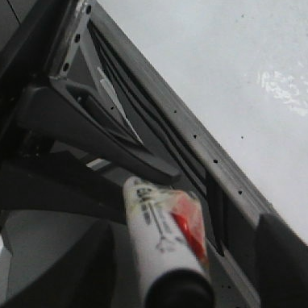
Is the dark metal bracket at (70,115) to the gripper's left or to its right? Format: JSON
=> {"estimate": "left"}
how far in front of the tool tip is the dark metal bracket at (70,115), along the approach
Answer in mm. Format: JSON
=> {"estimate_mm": 61}
